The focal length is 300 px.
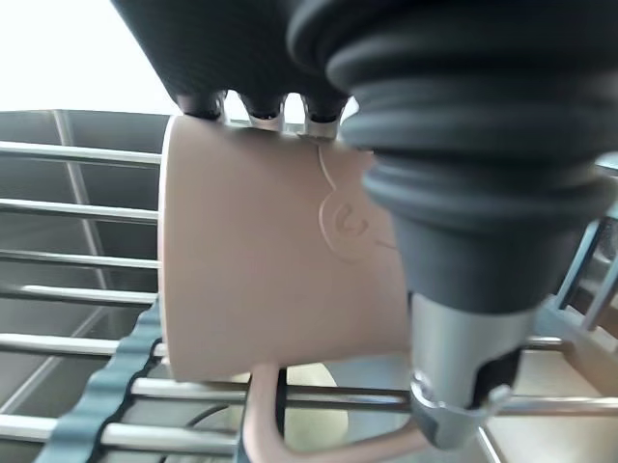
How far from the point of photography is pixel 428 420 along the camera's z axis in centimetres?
7.7

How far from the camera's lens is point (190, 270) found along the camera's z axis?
0.299 feet

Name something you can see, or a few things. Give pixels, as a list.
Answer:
- mug [281,281]

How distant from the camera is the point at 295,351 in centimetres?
10.0

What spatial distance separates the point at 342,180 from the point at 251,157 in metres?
0.031

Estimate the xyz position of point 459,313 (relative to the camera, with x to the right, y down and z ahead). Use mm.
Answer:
(29, 13, 60)

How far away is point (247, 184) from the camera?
9.6 centimetres

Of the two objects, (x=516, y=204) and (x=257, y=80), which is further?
(x=257, y=80)

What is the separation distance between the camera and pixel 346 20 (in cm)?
4.8

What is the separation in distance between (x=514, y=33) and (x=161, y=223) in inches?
3.61

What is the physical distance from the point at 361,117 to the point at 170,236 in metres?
0.066

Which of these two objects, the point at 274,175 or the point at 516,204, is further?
the point at 274,175

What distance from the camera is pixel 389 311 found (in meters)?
0.104

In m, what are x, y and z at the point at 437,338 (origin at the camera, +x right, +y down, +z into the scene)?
(0.027, 0.020, 0.065)

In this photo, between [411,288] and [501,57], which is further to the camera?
[411,288]

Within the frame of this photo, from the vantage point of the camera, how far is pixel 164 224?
9.1cm

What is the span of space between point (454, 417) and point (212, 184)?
92 mm

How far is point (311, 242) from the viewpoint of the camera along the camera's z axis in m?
0.096
